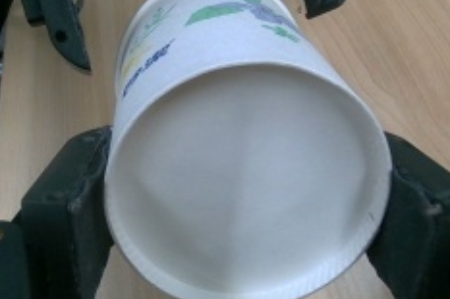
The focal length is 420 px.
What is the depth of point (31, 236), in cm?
6.9
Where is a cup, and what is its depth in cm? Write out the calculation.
Pixel: (248, 170)
Endpoints: (116, 242), (329, 66)
Span in the image = √((329 - 116)² + (242 - 66)²) = 276 px
Real span ≈ 5.0 cm
Distance = focal length · real span / span in the image = 420 · 5.0 / 276 = 7.6 cm
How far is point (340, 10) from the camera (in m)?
0.314
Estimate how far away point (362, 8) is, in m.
0.313
